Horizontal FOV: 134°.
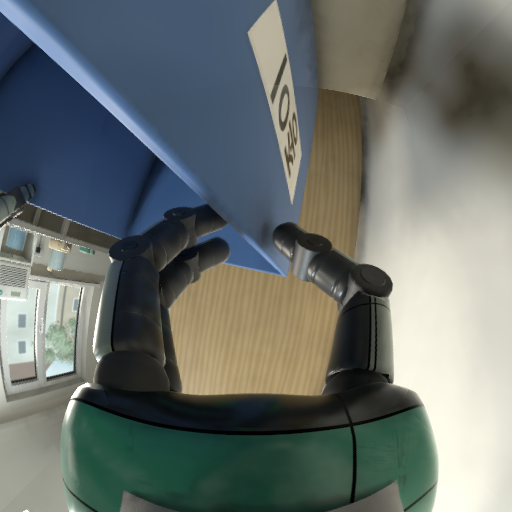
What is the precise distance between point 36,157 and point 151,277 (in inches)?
11.35

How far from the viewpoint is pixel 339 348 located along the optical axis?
60 mm

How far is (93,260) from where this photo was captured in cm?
155.8

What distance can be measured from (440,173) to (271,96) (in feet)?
0.57

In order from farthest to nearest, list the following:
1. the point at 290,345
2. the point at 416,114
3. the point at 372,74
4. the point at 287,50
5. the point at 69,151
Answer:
the point at 290,345 → the point at 372,74 → the point at 69,151 → the point at 416,114 → the point at 287,50

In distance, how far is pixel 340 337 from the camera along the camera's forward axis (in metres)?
0.06

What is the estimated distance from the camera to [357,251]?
16.66 inches

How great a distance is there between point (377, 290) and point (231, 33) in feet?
0.34

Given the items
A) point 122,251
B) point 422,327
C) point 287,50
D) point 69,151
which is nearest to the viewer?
point 122,251

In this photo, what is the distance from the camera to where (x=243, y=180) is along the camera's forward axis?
0.08 meters

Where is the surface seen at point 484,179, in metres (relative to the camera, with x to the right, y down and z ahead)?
(0.156, -0.052, 0.083)

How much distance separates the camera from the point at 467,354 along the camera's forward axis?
0.263ft

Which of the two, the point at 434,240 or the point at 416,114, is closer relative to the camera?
the point at 434,240

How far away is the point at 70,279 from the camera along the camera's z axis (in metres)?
1.30

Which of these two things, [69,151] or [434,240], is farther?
[69,151]

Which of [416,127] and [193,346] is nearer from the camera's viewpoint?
[416,127]

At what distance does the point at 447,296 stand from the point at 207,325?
400 millimetres

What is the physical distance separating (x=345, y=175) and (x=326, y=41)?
28.5 cm

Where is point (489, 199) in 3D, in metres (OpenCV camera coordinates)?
(0.152, -0.037, 0.080)

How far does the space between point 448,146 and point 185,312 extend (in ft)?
1.61

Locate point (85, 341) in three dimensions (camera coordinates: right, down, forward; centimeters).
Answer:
(-162.5, 81.5, 152.6)

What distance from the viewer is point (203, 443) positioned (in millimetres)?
22

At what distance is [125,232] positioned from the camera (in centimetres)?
34.7
